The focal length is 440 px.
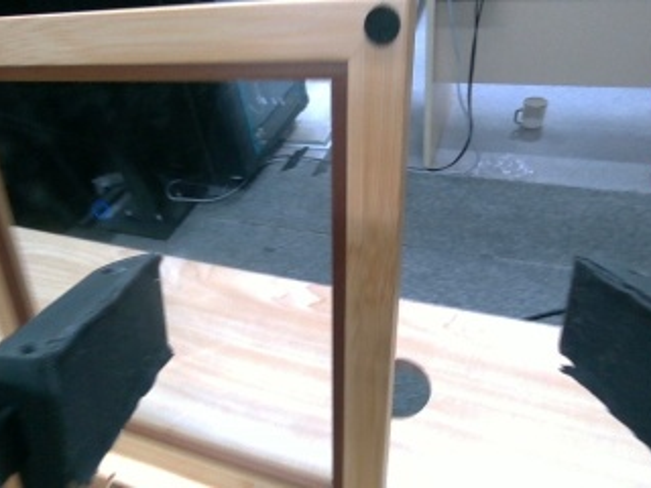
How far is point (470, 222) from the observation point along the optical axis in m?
1.415

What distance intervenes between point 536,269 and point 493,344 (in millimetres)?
1005

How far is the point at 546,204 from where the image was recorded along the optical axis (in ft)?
4.675

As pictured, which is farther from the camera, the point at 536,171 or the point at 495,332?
the point at 536,171

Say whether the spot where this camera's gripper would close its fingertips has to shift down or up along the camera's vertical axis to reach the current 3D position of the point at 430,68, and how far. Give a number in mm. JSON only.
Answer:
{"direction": "up", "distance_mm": 552}

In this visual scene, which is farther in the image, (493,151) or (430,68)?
(493,151)

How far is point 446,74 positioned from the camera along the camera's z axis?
1.383 m

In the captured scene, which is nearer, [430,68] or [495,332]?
[495,332]

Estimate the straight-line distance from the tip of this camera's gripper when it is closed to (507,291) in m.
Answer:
1.202

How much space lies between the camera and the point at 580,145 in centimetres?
161.6

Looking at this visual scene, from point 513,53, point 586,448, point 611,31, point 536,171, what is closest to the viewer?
point 586,448

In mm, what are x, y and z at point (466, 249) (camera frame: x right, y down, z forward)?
(429, 15, 1338)

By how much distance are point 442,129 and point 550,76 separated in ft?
1.455

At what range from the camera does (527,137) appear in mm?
1704

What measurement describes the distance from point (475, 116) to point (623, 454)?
176.1cm

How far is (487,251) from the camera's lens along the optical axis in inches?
52.05

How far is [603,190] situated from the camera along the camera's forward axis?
1.432 meters

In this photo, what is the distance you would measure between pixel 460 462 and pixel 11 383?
0.981ft

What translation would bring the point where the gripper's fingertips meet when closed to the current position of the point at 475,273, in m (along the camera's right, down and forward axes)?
(0.420, 0.078, 1.154)

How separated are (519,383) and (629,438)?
0.073m

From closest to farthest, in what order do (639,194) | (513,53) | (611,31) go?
(611,31), (513,53), (639,194)

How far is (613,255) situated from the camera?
124.0cm

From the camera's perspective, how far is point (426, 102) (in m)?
1.463

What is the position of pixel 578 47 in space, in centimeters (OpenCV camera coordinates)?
(69.7, -54.0, 120.5)

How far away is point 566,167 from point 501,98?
538mm

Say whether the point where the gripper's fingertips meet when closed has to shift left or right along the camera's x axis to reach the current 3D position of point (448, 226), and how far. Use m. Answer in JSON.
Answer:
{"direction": "right", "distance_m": 0.385}

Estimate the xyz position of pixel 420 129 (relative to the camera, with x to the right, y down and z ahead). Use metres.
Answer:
(0.390, -0.473, 1.817)
